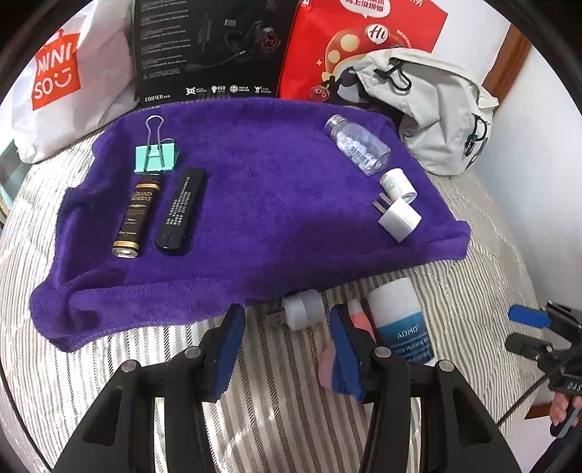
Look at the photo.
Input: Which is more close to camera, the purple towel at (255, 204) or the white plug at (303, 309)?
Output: The white plug.
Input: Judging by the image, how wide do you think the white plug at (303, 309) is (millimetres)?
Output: 22 mm.
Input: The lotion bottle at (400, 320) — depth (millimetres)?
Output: 125 mm.
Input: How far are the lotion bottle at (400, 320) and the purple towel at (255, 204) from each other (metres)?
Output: 0.139 m.
